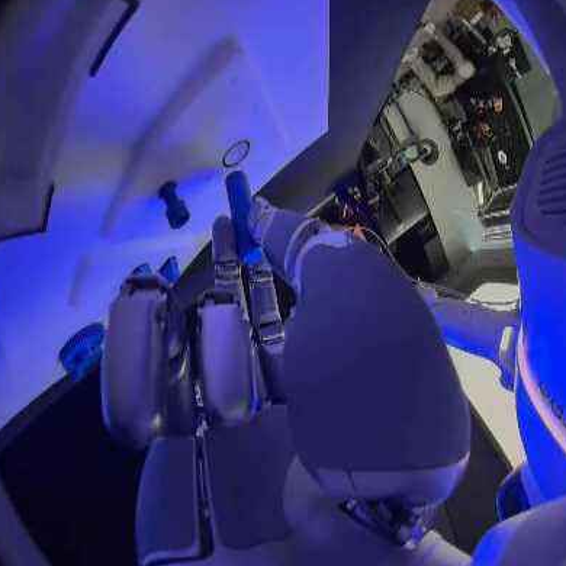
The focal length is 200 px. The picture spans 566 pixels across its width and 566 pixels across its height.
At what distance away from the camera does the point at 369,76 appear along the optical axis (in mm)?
138

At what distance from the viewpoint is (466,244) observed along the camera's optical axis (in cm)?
217.6

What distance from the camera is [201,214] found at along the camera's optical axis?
167 millimetres

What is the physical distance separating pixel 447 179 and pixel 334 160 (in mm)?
2984

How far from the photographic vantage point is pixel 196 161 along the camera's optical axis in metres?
0.105

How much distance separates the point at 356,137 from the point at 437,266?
10.424 ft

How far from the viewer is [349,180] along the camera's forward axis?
542 mm

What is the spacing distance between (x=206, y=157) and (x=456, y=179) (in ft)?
10.768

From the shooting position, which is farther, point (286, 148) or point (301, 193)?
point (301, 193)

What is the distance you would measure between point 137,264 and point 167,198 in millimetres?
76

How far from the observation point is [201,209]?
0.160m

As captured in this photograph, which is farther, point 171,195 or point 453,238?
point 453,238

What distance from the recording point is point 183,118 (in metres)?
0.073

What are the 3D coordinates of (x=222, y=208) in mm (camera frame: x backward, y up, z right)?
(-191, 61, -62)

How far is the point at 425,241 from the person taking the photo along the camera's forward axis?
2483mm

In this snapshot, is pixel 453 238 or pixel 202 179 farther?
pixel 453 238

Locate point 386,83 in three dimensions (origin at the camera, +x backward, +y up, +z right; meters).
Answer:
(-0.164, 0.193, 0.118)
